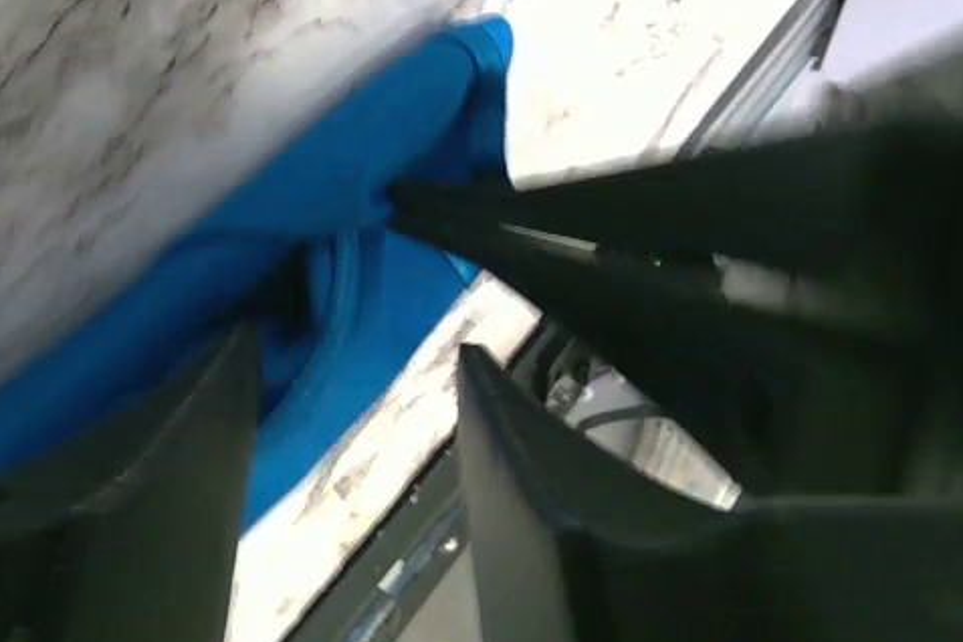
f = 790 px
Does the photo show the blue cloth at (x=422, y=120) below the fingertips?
no

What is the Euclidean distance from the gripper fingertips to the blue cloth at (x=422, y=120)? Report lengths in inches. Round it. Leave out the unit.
2

